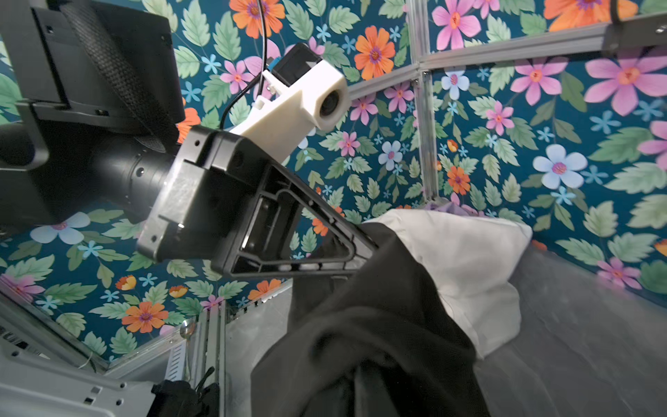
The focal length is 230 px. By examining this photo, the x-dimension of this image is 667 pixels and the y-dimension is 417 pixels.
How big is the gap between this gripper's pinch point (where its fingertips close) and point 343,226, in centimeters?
5.8

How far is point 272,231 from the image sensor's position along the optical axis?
14.6 centimetres

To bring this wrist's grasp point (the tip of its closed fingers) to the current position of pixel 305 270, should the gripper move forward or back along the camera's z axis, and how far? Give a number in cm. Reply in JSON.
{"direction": "forward", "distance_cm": 4.0}

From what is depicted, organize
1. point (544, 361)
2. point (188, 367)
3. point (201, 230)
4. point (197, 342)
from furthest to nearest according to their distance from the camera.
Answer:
point (197, 342) > point (188, 367) > point (544, 361) > point (201, 230)

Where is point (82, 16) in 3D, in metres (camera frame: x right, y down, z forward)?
(-0.134, -0.087, 0.118)

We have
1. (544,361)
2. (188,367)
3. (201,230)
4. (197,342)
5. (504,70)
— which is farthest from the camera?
(197,342)

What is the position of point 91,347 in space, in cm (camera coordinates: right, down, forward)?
(-61.0, 32.4, 55.6)

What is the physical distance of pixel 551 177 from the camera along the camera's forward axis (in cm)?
46.5

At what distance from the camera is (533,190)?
1.667 feet

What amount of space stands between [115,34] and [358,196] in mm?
636

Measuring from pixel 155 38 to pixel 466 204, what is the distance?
0.745m

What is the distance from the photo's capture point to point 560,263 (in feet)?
1.606

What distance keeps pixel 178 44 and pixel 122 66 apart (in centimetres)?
43.4

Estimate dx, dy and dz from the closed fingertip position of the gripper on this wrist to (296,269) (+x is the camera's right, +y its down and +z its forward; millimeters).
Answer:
(-29, -13, 43)

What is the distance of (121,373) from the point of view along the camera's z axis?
559mm

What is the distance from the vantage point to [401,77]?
639 mm

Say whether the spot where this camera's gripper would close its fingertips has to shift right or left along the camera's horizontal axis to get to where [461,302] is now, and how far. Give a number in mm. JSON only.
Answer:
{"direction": "right", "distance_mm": 210}

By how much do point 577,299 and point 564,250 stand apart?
0.108 m

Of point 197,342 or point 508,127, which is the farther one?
point 197,342

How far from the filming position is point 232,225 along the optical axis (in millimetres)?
136

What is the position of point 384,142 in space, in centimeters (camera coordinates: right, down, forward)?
(11.4, -17.0, 71.4)

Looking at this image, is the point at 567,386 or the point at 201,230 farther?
the point at 567,386

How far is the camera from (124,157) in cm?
15.0

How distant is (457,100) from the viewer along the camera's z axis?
0.598 meters

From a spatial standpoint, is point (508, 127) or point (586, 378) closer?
point (586, 378)

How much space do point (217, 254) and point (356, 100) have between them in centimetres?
58.6

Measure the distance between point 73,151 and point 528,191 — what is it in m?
0.684
